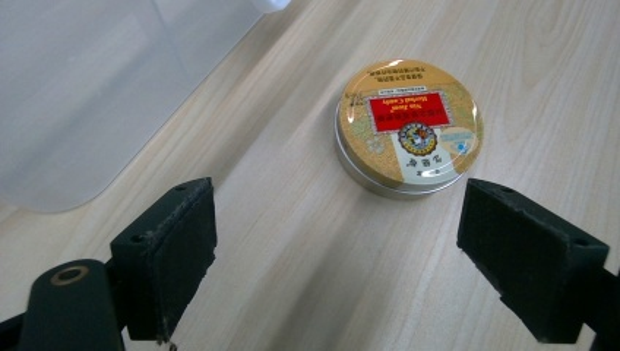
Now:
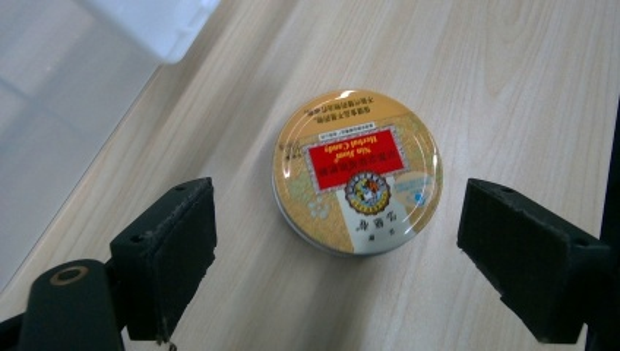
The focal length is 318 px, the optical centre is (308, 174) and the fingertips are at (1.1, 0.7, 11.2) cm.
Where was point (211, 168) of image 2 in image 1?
[279, 118]
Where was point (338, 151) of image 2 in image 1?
[394, 104]
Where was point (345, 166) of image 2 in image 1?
[399, 116]
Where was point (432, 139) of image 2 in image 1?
[475, 104]
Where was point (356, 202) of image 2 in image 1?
[407, 144]
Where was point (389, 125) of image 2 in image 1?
[438, 89]
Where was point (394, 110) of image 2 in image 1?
[442, 79]
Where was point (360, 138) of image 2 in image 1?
[413, 96]
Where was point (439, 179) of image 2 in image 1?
[480, 135]
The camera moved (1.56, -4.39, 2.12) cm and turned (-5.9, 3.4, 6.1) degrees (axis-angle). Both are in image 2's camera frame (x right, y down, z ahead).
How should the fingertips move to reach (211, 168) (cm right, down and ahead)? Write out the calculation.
In image 1: (279, 118)
Lens distortion: small
Corrected for the turn = (279, 118) rotated by (5.9, -3.4, -6.1) degrees = (251, 88)
Disparity in y = 88 − 168 = -80 px
Pixels from centre = 88 − 174 = -86 px
Depth = (focal length × move down − pixels from centre × move ahead) / disparity = (318 × (-4.39) − (-86) × 2.12) / (-80) = (-1396.02 − (-182.32)) / (-80) = -1213.7 / (-80) = 15.2 cm
Right of the camera = (x − centre x) × depth / focal length = (211 − 308) × 15.2 / 318 = -4.6 cm
Down from the camera = (y − centre y) × depth / focal length = (168 − 174) × 15.2 / 318 = -0.3 cm
From the fingertips = (right, down, depth) − fingertips = (-4.6, -0.3, 15.2) − (1.1, 0.7, 11.2) = (-5.7, -1.0, 4.0) cm
Would the fingertips close on that exact spot? no
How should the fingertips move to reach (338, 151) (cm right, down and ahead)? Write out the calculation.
In image 1: (394, 104)
Lens distortion: small
Corrected for the turn = (394, 104) rotated by (5.9, -3.4, -6.1) degrees = (367, 62)
Disparity in y = 62 − 151 = -89 px
Pixels from centre = 62 − 174 = -112 px
Depth = (focal length × move down − pixels from centre × move ahead) / disparity = (318 × (-4.39) − (-112) × 2.12) / (-89) = (-1396.02 − (-237.44)) / (-89) = -1158.58 / (-89) = 13.0 cm
Right of the camera = (x − centre x) × depth / focal length = (338 − 308) × 13.0 / 318 = 1.2 cm
Down from the camera = (y − centre y) × depth / focal length = (151 − 174) × 13.0 / 318 = -0.9 cm
From the fingertips = (right, down, depth) − fingertips = (1.2, -0.9, 13.0) − (1.1, 0.7, 11.2) = (0.1, -1.6, 1.8) cm
Would the fingertips close on that exact spot? no
